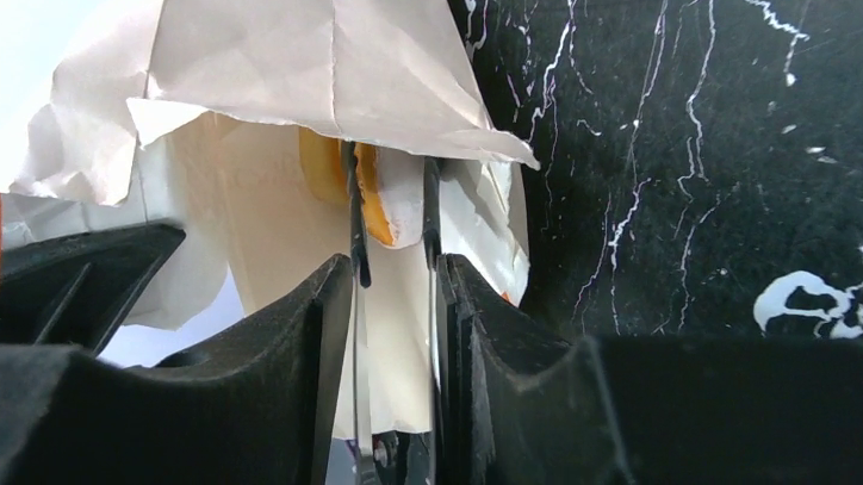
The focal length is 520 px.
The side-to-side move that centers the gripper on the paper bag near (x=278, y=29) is 4 centimeters left.
